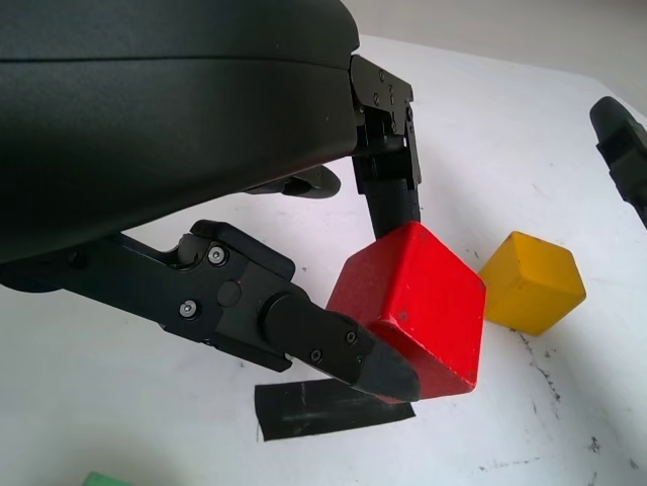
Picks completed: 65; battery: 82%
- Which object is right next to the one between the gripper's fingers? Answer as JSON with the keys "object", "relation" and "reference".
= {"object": "yellow block", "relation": "next to", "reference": "red block"}
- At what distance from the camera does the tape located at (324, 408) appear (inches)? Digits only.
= 8.2
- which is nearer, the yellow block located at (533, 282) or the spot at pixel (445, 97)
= yellow block located at (533, 282)
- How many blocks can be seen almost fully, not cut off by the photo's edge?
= two
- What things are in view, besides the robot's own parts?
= red block, yellow block, black strip, part of a green object, white surface
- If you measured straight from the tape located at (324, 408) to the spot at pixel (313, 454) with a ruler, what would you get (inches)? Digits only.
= 0.9
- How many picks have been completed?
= 65 picks
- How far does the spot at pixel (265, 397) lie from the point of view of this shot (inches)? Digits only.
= 8.0
